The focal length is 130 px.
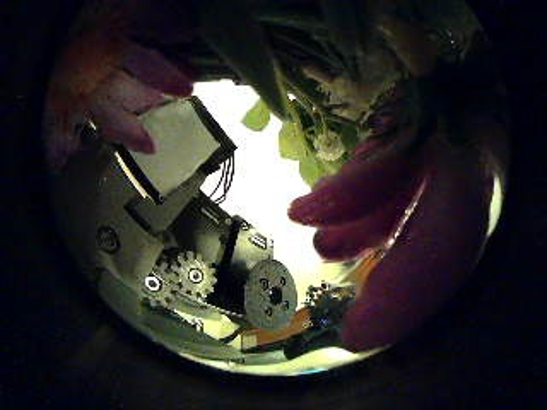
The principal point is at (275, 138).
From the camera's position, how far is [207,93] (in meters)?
1.50

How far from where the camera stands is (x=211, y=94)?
1492 millimetres
